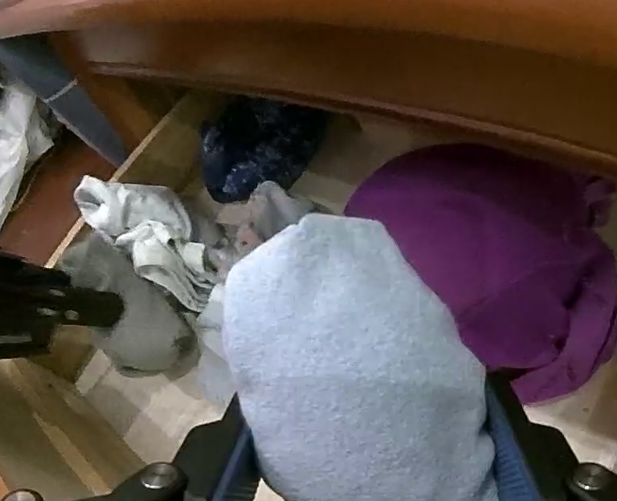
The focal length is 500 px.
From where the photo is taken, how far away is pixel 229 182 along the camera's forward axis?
34.1 centimetres

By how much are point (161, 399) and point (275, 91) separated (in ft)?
0.683

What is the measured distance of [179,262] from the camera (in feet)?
0.930

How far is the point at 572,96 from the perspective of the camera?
0.103m

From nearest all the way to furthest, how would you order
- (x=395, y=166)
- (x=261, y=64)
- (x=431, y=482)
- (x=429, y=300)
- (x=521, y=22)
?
1. (x=521, y=22)
2. (x=431, y=482)
3. (x=429, y=300)
4. (x=261, y=64)
5. (x=395, y=166)

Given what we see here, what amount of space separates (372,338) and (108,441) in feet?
0.788

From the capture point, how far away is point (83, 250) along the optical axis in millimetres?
274

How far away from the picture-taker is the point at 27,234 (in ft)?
3.198

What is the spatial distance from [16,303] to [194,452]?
0.478 ft

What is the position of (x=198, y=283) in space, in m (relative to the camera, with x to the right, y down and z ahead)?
(-0.066, 0.020, 0.292)

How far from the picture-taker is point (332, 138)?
36.3cm

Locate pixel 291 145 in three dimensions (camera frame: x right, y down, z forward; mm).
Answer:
(-13, -72, 335)

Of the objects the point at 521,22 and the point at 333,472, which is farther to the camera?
the point at 333,472

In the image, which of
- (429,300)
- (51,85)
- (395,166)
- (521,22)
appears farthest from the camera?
(51,85)

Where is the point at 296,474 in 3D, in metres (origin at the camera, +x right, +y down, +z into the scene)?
(-0.003, 0.045, 0.092)

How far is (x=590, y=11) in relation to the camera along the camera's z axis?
0.181 feet

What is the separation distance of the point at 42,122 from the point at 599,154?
120.7cm

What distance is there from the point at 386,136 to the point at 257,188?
0.330 ft

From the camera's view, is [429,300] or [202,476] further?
[429,300]

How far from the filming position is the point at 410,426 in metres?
0.093

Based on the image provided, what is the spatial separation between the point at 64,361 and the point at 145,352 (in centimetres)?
9.9

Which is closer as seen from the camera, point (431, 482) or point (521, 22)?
point (521, 22)

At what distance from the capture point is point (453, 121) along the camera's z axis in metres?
0.141
